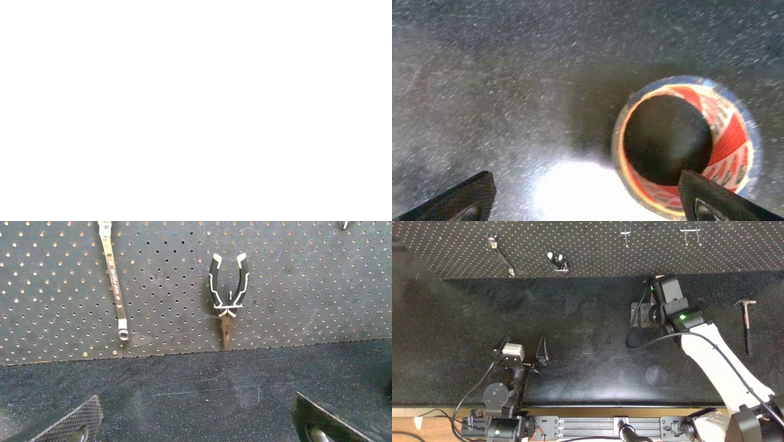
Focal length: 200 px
**Side offset from my fingertips to the tape roll at (x=730, y=142)? Roughly is fine.**
97 mm right

**What is the remaining forward travel for the fingers to reach the tape roll at (x=730, y=142)? Roughly is fine.**
38 mm

